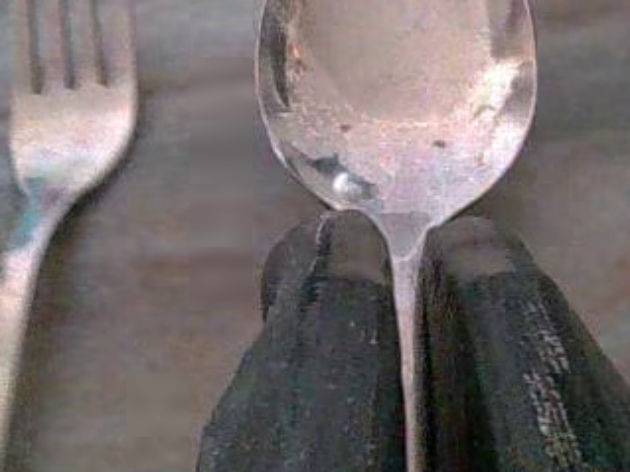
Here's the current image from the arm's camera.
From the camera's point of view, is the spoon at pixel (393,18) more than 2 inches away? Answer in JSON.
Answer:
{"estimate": true}
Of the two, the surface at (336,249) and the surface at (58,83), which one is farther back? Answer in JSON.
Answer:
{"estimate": "surface at (58,83)"}
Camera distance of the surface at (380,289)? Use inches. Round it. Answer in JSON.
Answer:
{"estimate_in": 3}
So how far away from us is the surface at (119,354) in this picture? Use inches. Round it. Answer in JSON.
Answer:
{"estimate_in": 4}
